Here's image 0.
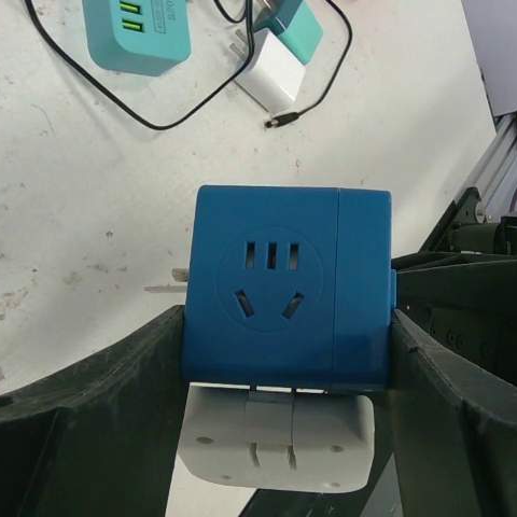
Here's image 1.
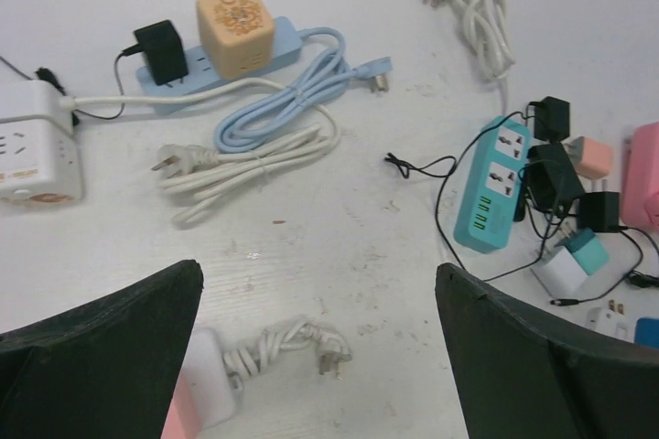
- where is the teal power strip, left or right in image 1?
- Right
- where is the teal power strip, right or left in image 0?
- Left
